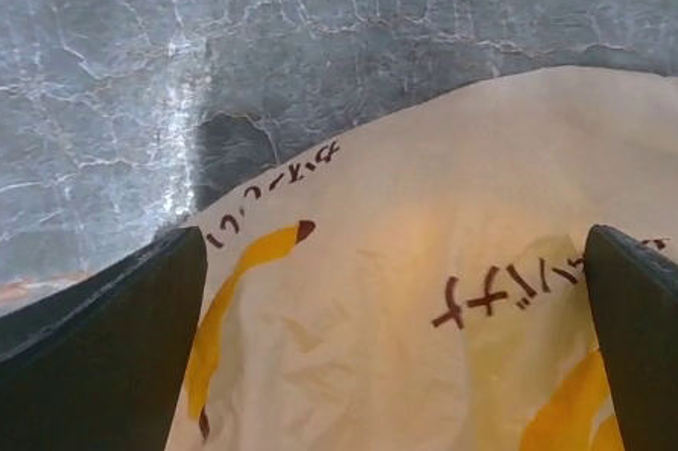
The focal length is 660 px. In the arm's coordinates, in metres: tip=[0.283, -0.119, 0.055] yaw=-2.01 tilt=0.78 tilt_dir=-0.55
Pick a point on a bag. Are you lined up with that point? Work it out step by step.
Bag: at (399, 397)
Going straight down, the gripper lands at: (393, 244)
Offset right in the picture ≈ -0.001 m
Offset up in the picture ≈ -0.028 m
Picture right, in the arm's axes = (cos(yaw), sin(yaw)) = (cos(-2.01), sin(-2.01)) = (-0.425, -0.905)
Picture up, in the arm's axes = (-sin(yaw), cos(yaw)) = (0.905, -0.425)
Move = offset right · picture right + offset up · picture up = -0.001 · (-0.425, -0.905) + (-0.028) · (0.905, -0.425) = (-0.025, 0.013) m
Target = tip + move = (0.283, -0.119) + (-0.025, 0.013) = (0.258, -0.106) m
Length of the move = √((-0.025)² + 0.013²) = 0.028 m
Lined up (within 0.02 m)? 0.028 ≥ 0.02, so no
